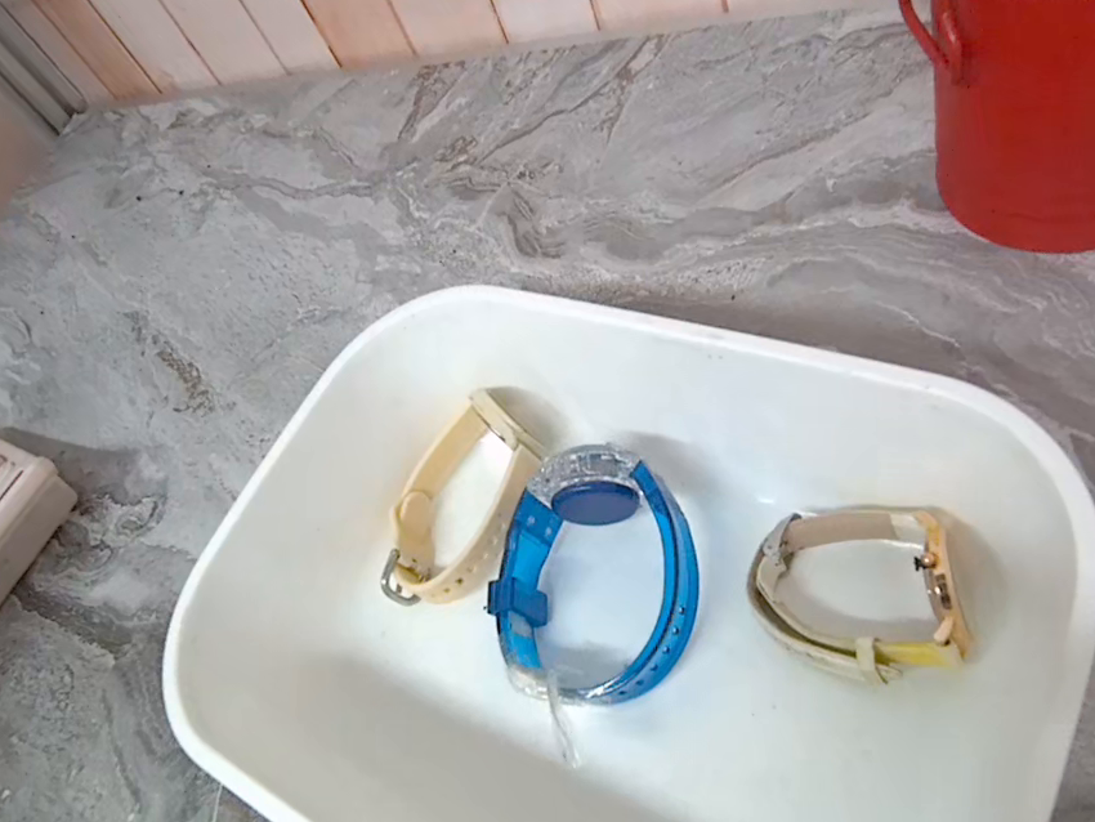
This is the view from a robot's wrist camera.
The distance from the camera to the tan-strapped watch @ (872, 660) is 24 centimetres.
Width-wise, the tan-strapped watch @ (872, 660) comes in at 6 centimetres.
